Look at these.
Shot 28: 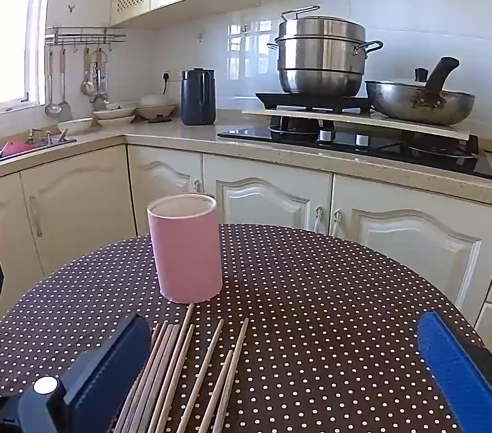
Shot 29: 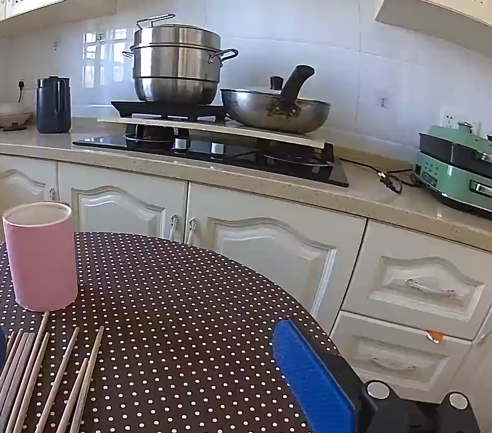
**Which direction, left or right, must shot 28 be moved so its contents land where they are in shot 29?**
left

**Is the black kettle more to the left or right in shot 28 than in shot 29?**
right

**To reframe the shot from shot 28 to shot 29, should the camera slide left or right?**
right

